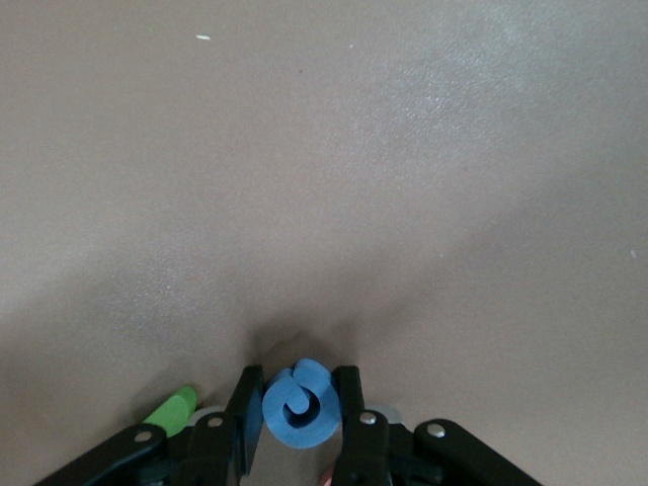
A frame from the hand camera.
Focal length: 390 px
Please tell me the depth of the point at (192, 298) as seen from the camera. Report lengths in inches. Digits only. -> 6.2
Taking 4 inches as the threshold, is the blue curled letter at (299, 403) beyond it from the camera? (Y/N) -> Y
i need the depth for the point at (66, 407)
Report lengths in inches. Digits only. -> 6.5
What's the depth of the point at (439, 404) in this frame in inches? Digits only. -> 6.2
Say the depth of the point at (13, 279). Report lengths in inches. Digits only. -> 6.3
